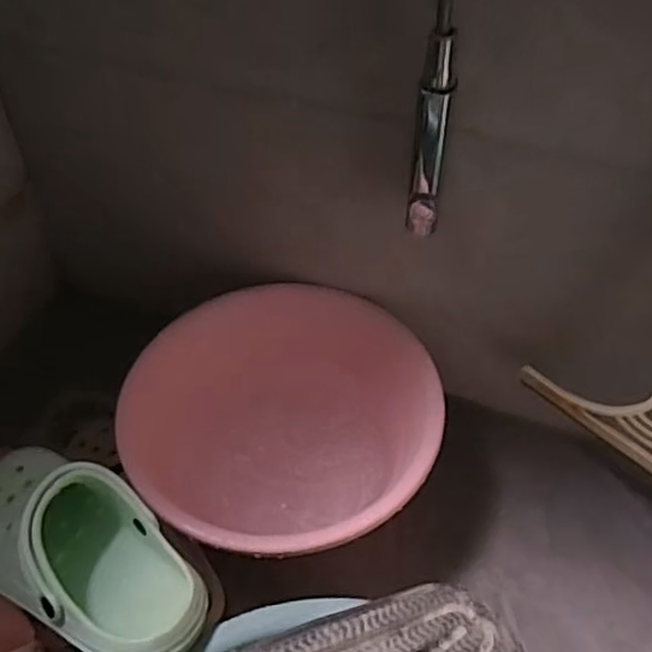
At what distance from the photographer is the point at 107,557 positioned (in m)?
0.536

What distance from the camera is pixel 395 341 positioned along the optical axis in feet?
2.618

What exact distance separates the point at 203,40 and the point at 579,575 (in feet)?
2.002

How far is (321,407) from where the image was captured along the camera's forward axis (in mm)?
759

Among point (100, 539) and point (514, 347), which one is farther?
point (514, 347)

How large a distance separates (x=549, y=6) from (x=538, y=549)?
0.497 meters

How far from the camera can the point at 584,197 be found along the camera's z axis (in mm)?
574

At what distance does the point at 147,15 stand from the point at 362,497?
1.640ft

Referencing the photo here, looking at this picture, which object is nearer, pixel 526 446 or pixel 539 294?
pixel 539 294

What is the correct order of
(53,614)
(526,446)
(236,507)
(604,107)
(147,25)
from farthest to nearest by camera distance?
(526,446) > (236,507) > (147,25) > (604,107) > (53,614)

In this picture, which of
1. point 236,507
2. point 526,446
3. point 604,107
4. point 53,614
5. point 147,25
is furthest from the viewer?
point 526,446

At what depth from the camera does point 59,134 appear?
0.758 meters

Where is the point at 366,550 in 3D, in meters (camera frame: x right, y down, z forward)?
(0.040, 0.225, 0.697)

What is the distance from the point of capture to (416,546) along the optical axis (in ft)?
2.280

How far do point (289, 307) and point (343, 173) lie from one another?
0.635 ft

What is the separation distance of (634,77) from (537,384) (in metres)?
0.292

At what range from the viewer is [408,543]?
698mm

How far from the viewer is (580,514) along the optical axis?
720mm

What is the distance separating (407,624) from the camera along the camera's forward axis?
442 millimetres

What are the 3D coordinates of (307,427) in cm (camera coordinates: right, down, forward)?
(-2.0, 10.9, 74.6)

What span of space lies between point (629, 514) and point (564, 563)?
3.79 inches

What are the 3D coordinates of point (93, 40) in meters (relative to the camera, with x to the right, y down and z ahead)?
(-0.218, -0.268, 0.653)
